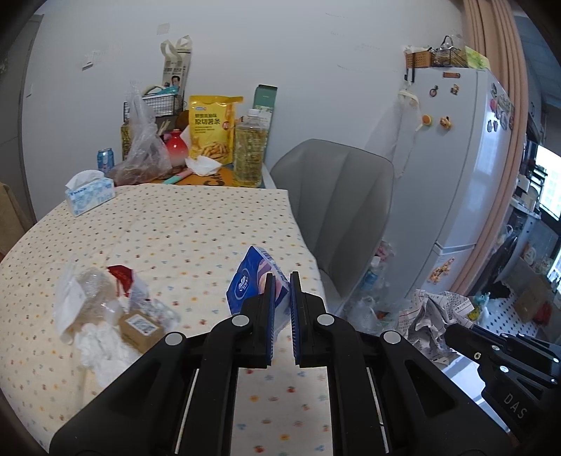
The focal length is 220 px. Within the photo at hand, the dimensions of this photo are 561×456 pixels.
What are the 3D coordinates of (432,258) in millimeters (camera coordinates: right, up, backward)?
(712, -159, -817)

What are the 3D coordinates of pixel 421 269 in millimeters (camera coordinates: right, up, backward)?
(695, -220, -879)

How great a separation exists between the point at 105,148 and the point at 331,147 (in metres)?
1.123

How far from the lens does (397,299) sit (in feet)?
3.361

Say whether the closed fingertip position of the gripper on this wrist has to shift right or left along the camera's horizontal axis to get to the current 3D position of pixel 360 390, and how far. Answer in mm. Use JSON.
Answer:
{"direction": "right", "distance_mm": 22}

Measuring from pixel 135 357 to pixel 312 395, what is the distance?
0.576 ft

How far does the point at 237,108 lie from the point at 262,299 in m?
0.982

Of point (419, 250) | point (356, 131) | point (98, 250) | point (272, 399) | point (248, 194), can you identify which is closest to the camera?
point (272, 399)

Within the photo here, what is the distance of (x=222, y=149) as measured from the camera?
30.74 inches

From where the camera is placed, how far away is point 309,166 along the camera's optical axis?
0.793 m

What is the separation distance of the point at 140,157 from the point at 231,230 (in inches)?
17.28

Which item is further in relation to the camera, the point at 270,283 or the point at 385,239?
the point at 385,239

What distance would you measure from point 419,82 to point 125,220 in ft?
4.406

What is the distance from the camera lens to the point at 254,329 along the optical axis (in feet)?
0.249

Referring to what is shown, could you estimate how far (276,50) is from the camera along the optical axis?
2.493ft

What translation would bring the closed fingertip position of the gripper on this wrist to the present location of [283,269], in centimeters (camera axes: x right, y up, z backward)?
(0.6, -3.4, -19.8)

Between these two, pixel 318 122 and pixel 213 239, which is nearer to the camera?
pixel 213 239

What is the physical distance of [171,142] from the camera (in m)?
0.669

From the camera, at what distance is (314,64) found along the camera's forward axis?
0.816m

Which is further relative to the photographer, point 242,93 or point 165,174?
point 242,93

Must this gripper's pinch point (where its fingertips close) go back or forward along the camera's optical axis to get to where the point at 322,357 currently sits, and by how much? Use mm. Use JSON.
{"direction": "back", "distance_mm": 65}

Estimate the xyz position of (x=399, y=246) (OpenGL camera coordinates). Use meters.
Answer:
(0.653, -0.117, -1.049)

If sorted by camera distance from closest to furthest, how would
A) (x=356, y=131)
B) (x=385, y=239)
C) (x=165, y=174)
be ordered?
(x=165, y=174) < (x=356, y=131) < (x=385, y=239)

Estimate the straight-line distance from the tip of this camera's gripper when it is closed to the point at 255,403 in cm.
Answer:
13.4

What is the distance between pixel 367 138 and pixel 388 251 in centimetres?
64.1

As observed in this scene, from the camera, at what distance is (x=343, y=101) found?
0.922 m

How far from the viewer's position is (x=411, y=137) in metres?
0.888
